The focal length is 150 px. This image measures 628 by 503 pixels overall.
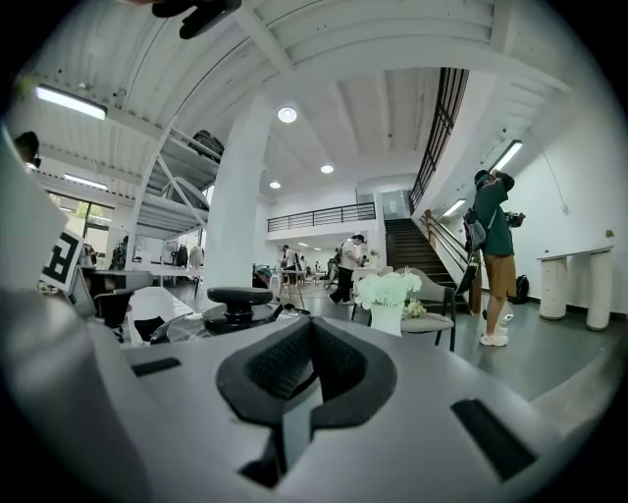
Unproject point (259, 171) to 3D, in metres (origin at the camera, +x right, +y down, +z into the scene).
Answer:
(-0.409, -0.575, 1.023)

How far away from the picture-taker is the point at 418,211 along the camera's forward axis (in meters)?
4.147

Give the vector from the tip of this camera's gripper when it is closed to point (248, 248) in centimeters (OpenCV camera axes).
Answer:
(-41.6, -4.6, 82.1)

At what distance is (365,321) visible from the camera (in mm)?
1898

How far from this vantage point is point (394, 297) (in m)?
0.265

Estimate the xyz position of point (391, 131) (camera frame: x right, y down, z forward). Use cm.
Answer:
(284.3, -423.1, 422.9)

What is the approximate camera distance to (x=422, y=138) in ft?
13.522

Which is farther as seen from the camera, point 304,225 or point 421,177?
point 304,225

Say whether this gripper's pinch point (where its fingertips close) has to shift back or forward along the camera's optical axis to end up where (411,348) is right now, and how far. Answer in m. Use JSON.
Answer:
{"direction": "back", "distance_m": 0.049}

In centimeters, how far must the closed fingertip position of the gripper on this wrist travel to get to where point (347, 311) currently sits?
261.2

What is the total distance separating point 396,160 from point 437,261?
4592mm

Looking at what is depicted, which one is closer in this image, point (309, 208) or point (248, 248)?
point (248, 248)

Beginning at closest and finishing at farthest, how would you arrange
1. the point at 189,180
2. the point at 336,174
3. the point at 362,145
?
1. the point at 189,180
2. the point at 362,145
3. the point at 336,174

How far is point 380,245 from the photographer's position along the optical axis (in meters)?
2.221

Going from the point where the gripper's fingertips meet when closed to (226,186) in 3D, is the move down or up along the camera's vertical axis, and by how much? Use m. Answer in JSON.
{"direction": "up", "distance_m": 0.433}

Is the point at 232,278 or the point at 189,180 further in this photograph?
the point at 189,180

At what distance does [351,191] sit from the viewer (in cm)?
609.8

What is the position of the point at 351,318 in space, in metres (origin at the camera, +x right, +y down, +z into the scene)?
(0.558, 1.040, 1.985)

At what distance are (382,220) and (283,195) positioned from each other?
6.064 metres

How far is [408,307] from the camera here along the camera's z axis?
83.9cm

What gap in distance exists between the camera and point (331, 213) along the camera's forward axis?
249.87 inches

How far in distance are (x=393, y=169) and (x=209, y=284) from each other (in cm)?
682.4

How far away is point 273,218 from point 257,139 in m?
6.587

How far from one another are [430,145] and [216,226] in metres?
4.406

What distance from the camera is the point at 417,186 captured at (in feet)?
13.582

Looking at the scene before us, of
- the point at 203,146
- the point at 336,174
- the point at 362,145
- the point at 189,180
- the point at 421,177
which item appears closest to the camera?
the point at 203,146

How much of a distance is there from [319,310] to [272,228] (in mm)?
5672
